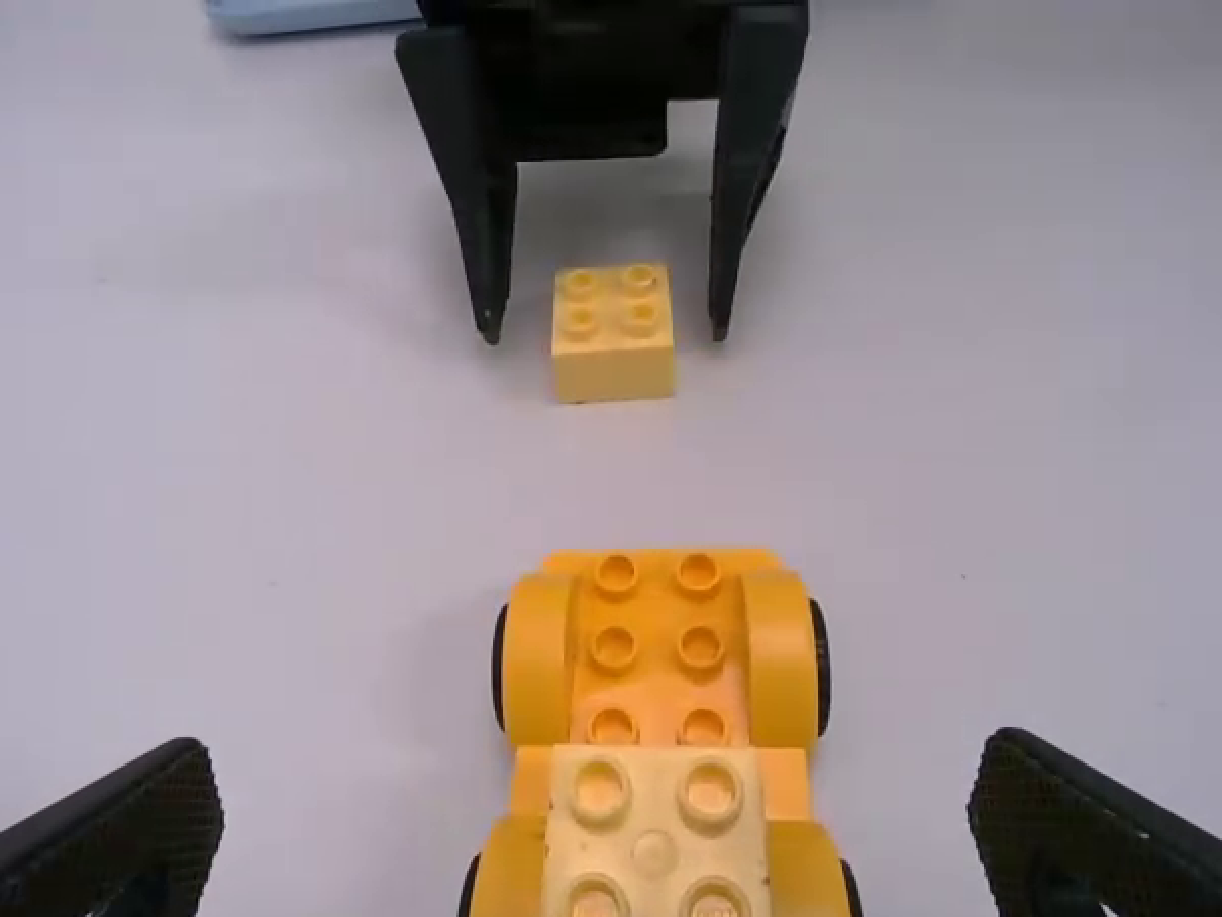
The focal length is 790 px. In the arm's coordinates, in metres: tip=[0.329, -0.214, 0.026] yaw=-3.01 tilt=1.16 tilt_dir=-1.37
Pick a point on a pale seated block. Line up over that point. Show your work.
Pale seated block: at (655, 907)
Where the gripper would land: (621, 833)
Gap right in the image ≈ 0.005 m
Gap up in the image ≈ -0.010 m
Image right, in the arm's axes = (cos(yaw), sin(yaw)) = (cos(-3.01), sin(-3.01)) = (-0.991, -0.131)
Image up, in the arm's axes = (-sin(yaw), cos(yaw)) = (0.131, -0.991)
Move = gap right * image right + gap up * image up = 0.005 * (-0.991, -0.131) + (-0.010) * (0.131, -0.991) = (-0.006, 0.009) m
New position = tip + move = (0.329, -0.214) + (-0.006, 0.009) = (0.323, -0.205) m
Distance to move = sqrt((-0.006)^2 + 0.009^2) = 0.011 m
Lined up before the move (within 0.02 m)? 0.011 < 0.02, so yes
